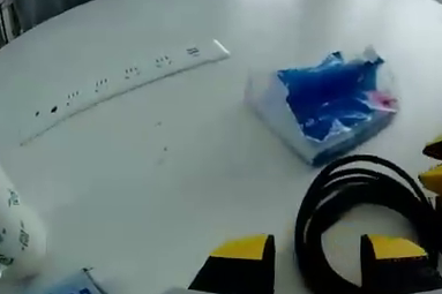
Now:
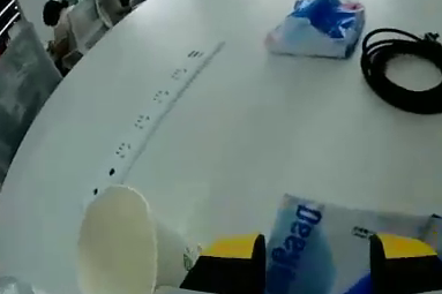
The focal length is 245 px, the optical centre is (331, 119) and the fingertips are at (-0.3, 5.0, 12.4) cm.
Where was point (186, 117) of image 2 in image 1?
[126, 111]
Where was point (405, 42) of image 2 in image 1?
[401, 189]
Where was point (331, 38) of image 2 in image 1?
[303, 132]
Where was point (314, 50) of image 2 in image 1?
[286, 131]
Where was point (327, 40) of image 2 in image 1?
[298, 131]
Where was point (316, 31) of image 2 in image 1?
[290, 112]
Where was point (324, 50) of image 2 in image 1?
[295, 139]
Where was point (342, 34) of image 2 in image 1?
[328, 132]
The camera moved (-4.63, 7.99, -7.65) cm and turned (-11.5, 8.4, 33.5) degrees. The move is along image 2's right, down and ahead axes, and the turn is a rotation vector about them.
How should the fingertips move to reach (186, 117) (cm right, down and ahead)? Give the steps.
Match in image 1: (126, 111)
Lens distortion: too large to triangulate
Depth by eye ≈ 24.9 cm
Right of the camera ≈ -16.8 cm
Down from the camera ≈ -0.3 cm
From the fingertips = (right, down, depth) - fingertips = (-16.8, -0.3, 24.9) - (-0.3, 5.0, 12.4) = (-16.5, -5.3, 12.5) cm
Between the fingers? no
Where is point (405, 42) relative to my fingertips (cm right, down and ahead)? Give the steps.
Match in image 1: (401, 189)
Lens distortion: too large to triangulate
Depth by eye ≈ 27.0 cm
Right of the camera ≈ 8.8 cm
Down from the camera ≈ -9.1 cm
From the fingertips = (right, down, depth) - fingertips = (8.8, -9.1, 27.0) - (-0.3, 5.0, 12.4) = (9.1, -14.1, 14.6) cm
Between the fingers? no
